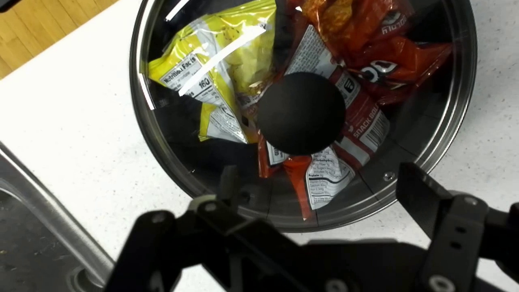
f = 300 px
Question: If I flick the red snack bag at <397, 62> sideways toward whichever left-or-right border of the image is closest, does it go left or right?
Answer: right

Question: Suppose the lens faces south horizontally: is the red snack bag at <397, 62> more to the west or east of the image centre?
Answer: west

